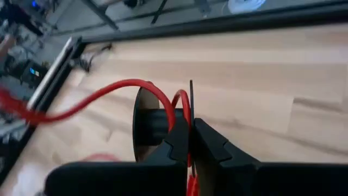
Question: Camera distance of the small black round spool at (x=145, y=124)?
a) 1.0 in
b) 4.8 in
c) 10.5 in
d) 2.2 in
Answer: b

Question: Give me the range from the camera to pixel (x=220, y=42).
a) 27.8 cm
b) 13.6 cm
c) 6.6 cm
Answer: a

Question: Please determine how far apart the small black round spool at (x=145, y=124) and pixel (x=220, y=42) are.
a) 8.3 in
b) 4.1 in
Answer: a

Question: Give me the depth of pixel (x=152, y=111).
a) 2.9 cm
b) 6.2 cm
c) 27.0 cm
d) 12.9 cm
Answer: d

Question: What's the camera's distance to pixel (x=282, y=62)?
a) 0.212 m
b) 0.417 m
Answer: a

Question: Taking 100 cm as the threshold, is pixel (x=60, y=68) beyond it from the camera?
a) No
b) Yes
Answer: a

